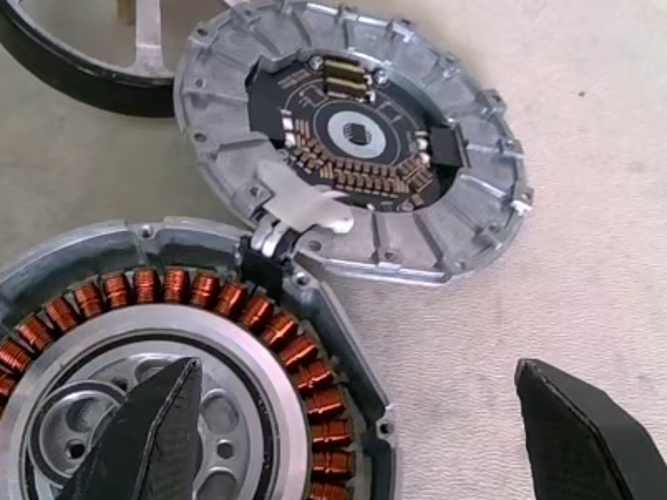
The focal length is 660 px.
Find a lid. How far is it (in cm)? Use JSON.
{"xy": [344, 135], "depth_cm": 16.2}
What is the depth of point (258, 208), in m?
0.13
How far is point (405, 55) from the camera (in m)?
0.18
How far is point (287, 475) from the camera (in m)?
0.12
